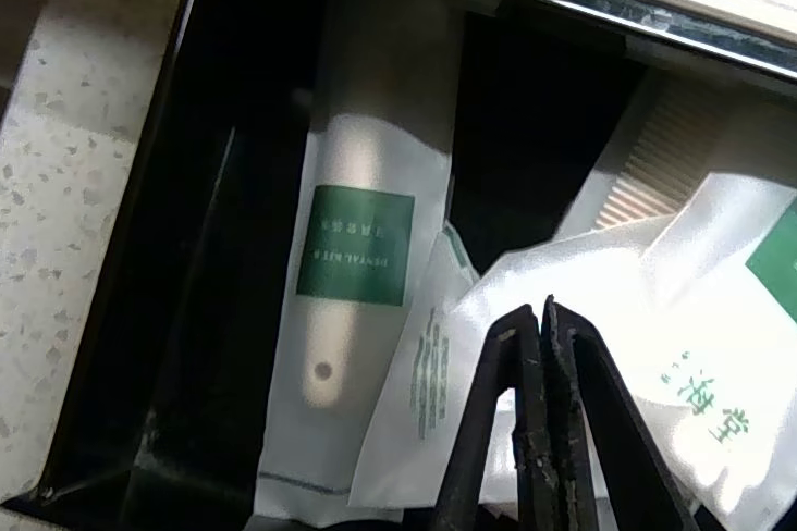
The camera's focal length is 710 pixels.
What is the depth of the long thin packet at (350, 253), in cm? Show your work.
Actual size: about 3.3 cm
Edge pixels: (293, 245), (424, 265)
Size in the image = sqrt((424 - 293)^2 + (265 - 245)^2) = 133 px
Distance = focal length * actual size / size in the image = 710 * 3.3 / 133 = 17.6 cm
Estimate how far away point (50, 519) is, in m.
0.149
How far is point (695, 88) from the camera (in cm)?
17.1
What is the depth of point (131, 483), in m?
0.187
